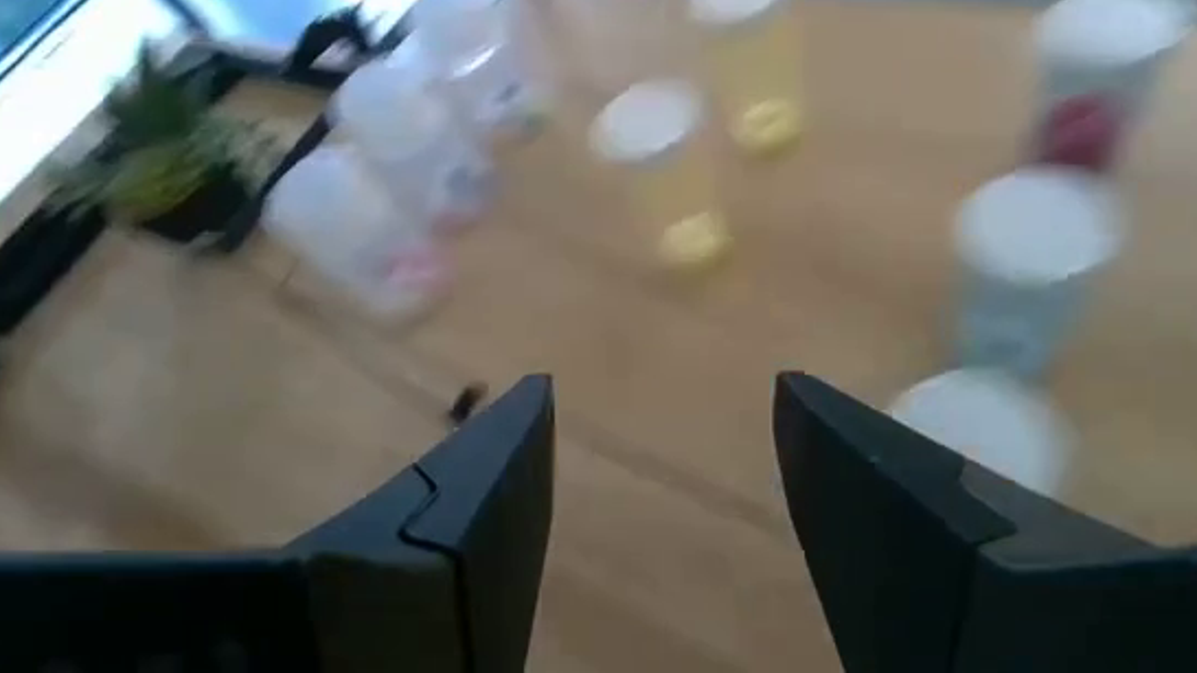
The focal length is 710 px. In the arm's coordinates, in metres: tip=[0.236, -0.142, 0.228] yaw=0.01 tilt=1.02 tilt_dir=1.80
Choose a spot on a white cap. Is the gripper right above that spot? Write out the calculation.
White cap: at (1040, 226)
Spot straight below the gripper: (771, 554)
Error right in the picture ≈ 0.067 m
Error up in the picture ≈ 0.042 m
Picture right, in the arm's axes = (cos(yaw), sin(yaw)) = (cos(0.01), sin(0.01)) = (1.000, 0.010)
Picture up, in the arm's axes = (-sin(yaw), cos(yaw)) = (-0.010, 1.000)
Move = error right × picture right + error up × picture up = 0.067 × (1.000, 0.010) + 0.042 × (-0.010, 1.000) = (0.067, 0.043) m
New position = tip + move = (0.236, -0.142) + (0.067, 0.043) = (0.303, -0.099) m
Distance to move = √(0.067² + 0.043²) = 0.080 m
Lined up (within 0.02 m)? 0.080 ≥ 0.02, so no
